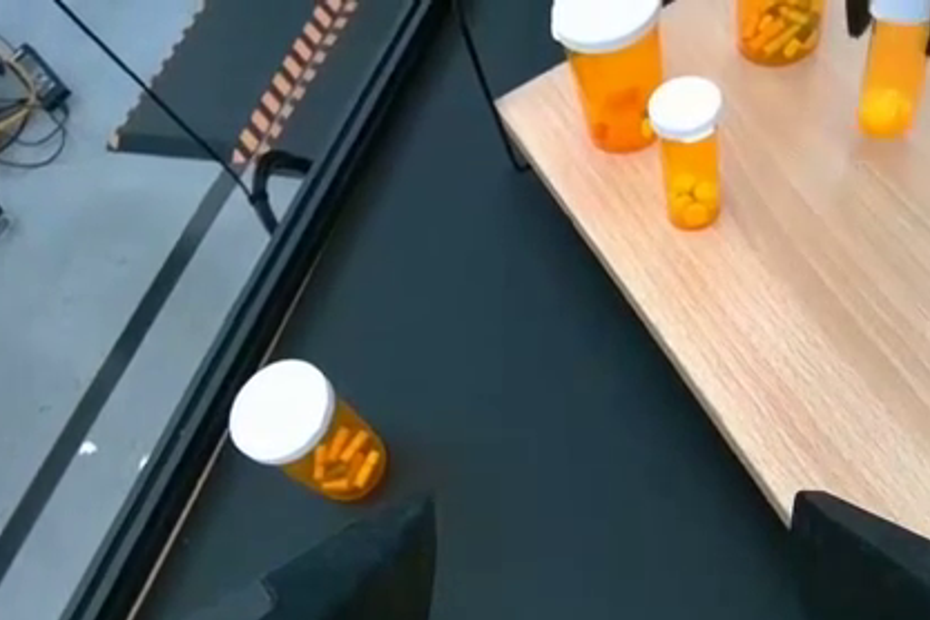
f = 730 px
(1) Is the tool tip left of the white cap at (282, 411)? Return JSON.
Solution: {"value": false}
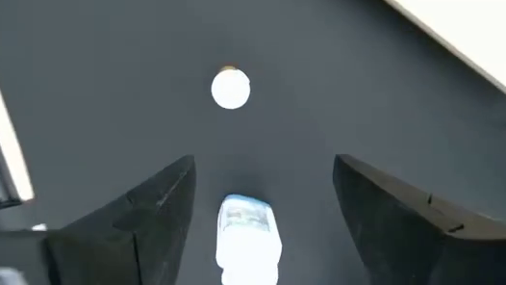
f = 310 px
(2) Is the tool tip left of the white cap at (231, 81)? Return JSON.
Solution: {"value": false}
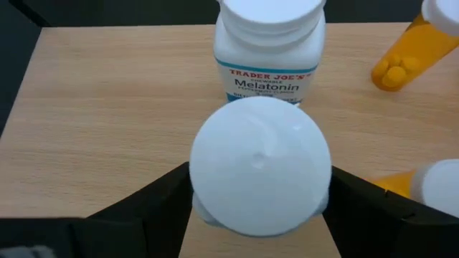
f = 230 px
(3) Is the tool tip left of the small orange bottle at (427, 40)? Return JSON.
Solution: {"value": true}
